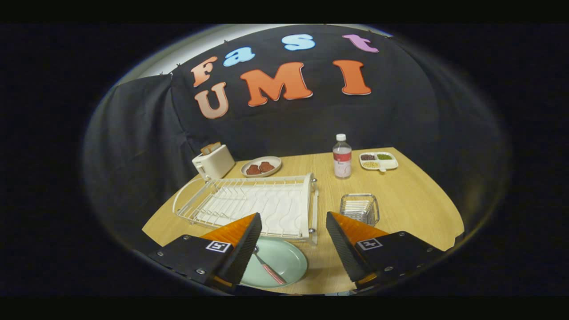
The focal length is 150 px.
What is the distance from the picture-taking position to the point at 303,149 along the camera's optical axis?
769 mm

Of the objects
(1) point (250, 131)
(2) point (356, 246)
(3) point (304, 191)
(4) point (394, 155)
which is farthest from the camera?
(1) point (250, 131)

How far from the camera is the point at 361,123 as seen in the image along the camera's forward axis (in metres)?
0.642

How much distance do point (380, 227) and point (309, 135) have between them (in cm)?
58.5

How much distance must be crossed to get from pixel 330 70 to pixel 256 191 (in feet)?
2.380

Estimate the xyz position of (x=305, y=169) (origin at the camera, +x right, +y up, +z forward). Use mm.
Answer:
(69, -16, 603)

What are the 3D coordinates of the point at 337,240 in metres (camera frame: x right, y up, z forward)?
(0.040, -0.071, 0.101)

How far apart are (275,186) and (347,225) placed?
0.409 metres

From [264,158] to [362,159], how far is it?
475 millimetres

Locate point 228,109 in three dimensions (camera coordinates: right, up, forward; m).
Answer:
(-0.366, 0.394, 0.767)

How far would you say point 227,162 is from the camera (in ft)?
2.339

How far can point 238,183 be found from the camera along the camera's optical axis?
0.585 metres

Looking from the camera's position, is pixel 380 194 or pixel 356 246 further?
pixel 380 194

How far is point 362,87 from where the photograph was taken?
55.5 centimetres

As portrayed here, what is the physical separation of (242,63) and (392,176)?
989mm

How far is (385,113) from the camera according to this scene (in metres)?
0.584

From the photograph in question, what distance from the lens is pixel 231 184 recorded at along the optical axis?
0.587 meters

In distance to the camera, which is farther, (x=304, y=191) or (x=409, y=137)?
(x=409, y=137)

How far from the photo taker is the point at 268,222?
361mm

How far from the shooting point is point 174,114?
776 mm

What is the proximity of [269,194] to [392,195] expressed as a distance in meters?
0.395

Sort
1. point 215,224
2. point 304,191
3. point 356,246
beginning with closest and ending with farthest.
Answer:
point 356,246
point 304,191
point 215,224
